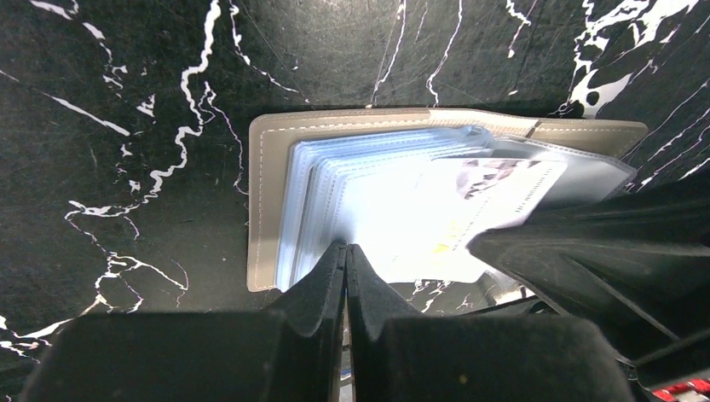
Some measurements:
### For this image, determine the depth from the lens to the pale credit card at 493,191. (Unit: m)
0.144 metres.

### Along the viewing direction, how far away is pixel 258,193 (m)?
0.128 metres.

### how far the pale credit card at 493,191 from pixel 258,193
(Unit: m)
0.089 metres.

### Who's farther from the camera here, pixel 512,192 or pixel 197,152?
Pixel 512,192.

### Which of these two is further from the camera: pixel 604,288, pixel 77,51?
Pixel 604,288.

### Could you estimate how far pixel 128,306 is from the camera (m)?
0.159 metres.

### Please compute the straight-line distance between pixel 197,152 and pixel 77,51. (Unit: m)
0.037 metres.

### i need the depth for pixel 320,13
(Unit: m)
0.087 metres.

